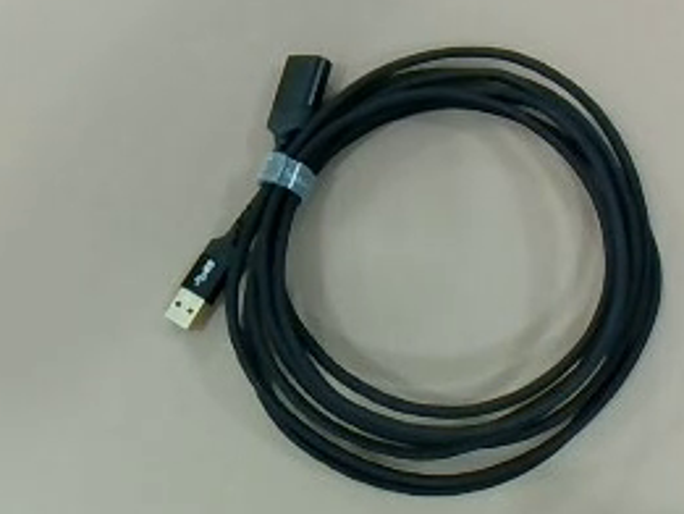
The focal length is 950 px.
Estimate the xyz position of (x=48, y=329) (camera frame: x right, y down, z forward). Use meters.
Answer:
(-0.110, 0.025, 0.344)

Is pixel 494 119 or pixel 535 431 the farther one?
pixel 494 119

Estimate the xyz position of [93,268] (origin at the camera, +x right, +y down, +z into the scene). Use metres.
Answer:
(-0.093, 0.003, 0.348)

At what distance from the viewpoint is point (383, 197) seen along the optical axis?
347 millimetres

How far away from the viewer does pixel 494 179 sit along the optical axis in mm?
347

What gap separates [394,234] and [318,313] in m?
0.040

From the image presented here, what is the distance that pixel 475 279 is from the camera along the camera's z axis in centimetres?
33.9

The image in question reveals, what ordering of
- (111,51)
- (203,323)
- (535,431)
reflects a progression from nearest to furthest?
(535,431) < (203,323) < (111,51)

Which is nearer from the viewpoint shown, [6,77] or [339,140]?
[339,140]

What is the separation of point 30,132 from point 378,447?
0.184 metres

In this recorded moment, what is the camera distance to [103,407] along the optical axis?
0.337 m

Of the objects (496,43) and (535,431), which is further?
(496,43)

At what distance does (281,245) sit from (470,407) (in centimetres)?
8.6

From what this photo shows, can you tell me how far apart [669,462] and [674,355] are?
0.039 meters

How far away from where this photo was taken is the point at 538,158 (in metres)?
0.348

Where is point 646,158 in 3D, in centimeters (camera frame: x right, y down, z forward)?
(11.4, -3.9, 34.5)

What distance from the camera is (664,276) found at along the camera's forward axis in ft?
1.102

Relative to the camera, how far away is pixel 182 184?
0.353 meters

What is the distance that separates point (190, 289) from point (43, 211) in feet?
0.233

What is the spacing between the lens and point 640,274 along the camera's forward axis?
1.064 ft

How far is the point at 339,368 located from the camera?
0.315 m

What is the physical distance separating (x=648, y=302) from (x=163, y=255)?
0.177m

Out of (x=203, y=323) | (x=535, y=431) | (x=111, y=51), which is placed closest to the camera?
(x=535, y=431)
